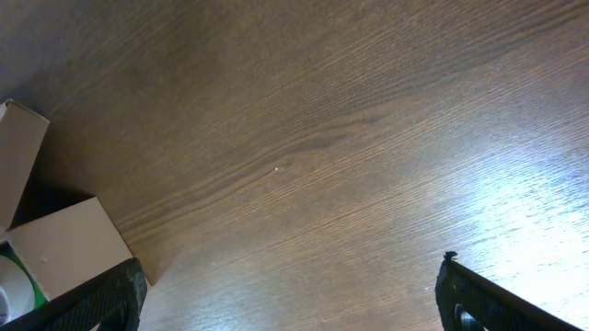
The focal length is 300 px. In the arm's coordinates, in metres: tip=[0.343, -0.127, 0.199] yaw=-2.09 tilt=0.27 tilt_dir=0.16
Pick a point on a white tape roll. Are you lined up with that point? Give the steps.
White tape roll: pixel (17, 294)
Spot straight below the gripper: (328, 154)
Gap right in the image ≈ -0.335 m
Gap up in the image ≈ -0.162 m
Image right, in the arm's axes = (cos(yaw), sin(yaw)) = (cos(-2.09), sin(-2.09)) = (-0.496, -0.868)
Image up, in the arm's axes = (-sin(yaw), cos(yaw)) = (0.868, -0.496)
Move = gap right · image right + gap up · image up = -0.335 · (-0.496, -0.868) + (-0.162) · (0.868, -0.496) = (0.026, 0.371) m
Goal = tip + move = (0.343, -0.127) + (0.026, 0.371) = (0.369, 0.244) m
Distance to move = √(0.026² + 0.371²) = 0.372 m
Lined up (within 0.02 m)? 0.372 ≥ 0.02, so no
